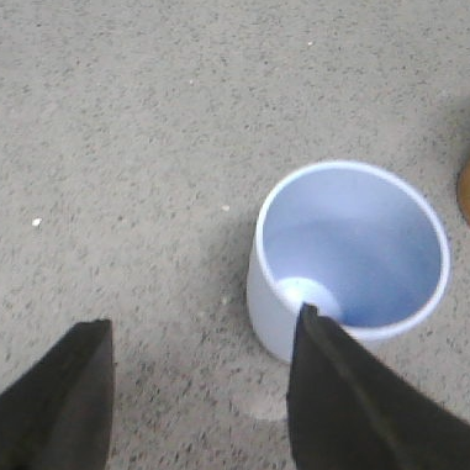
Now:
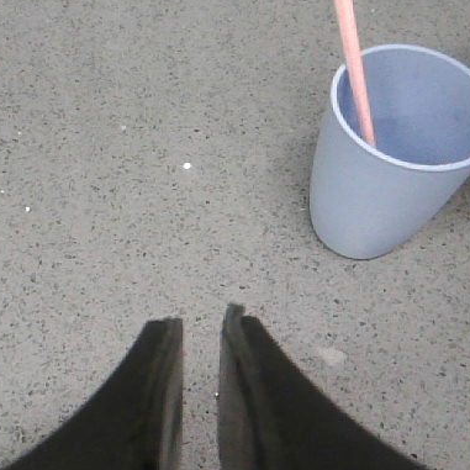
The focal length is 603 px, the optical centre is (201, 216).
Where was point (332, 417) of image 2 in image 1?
on the gripper
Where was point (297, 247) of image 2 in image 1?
[239, 356]
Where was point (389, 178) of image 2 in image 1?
hidden
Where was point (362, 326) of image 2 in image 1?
hidden
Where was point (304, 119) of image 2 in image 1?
[239, 191]
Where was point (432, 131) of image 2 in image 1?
[374, 240]
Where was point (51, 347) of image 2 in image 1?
out of view
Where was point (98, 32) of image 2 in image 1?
[1, 99]
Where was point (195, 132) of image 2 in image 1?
[119, 220]
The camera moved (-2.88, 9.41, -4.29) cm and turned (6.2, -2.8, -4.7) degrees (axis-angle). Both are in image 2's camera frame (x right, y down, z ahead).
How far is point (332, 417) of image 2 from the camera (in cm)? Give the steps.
In image 1: it moves with the camera, so can't triangulate
Estimated depth ≈ 8.1 cm
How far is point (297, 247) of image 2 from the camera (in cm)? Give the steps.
In image 1: (239, 356)
Lens distortion: small
Without the rotation = (239, 356) rotated by (-6.2, 2.8, 4.7) degrees = (256, 431)
Disparity in y = 431 − 247 = 184 px
Pixels from centre = 431 − 216 = 215 px
Depth = (focal length × move down − pixels from centre × move ahead) / disparity = (603 × 9.41 − 215 × (-4.29)) / 184 = (5674.23 − (-922.35)) / 184 = 6596.58 / 184 = 35.9 cm
